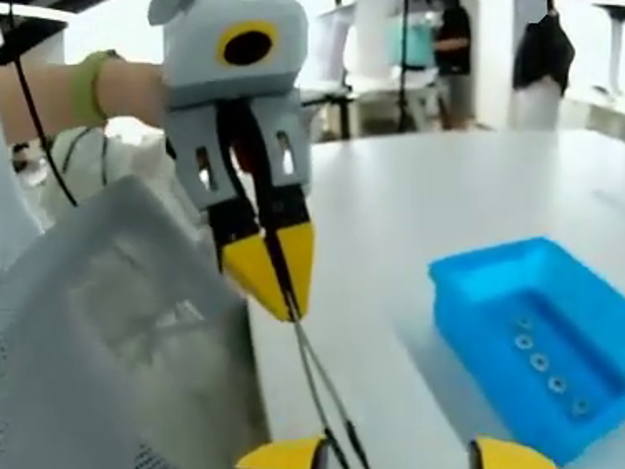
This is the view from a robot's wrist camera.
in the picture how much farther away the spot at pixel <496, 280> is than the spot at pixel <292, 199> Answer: Looks like 7.4 centimeters.
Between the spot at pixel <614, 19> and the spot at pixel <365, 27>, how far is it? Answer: Best guess: 379.8 centimeters.
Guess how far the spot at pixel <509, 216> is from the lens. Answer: The camera is 41.1 centimeters from the spot at pixel <509, 216>.
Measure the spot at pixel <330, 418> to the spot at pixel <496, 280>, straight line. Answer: I get 17.6 centimeters.
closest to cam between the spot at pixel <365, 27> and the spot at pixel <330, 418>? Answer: The spot at pixel <330, 418>, it seems.
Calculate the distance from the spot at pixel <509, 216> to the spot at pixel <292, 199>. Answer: Close to 34.8 centimeters.
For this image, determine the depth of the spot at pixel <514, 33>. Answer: About 288.5 centimeters from the camera.
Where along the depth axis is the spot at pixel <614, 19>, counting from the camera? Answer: It's 302.3 centimeters away.
